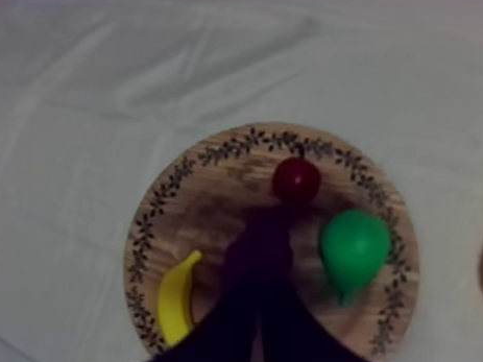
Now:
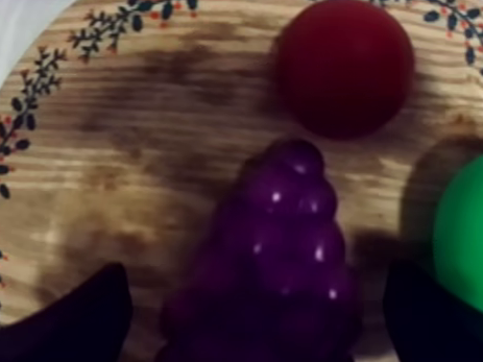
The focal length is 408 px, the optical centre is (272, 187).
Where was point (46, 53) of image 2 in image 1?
[187, 159]
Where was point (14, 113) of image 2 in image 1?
[169, 181]
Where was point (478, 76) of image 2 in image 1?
[355, 185]
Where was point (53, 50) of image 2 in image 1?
[190, 159]
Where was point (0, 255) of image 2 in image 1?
[153, 236]
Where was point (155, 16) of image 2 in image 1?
[233, 153]
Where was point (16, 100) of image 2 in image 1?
[171, 176]
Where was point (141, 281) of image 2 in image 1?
[214, 252]
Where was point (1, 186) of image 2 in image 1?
[159, 209]
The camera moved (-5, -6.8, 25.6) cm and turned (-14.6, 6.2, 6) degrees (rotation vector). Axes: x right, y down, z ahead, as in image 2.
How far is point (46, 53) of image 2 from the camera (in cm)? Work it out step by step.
In image 1: (187, 159)
Lens distortion: too large to triangulate
Depth by eye: about 14.8 cm
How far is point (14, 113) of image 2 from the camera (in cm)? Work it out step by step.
In image 1: (169, 181)
Lens distortion: too large to triangulate
Depth by eye: about 15.0 cm
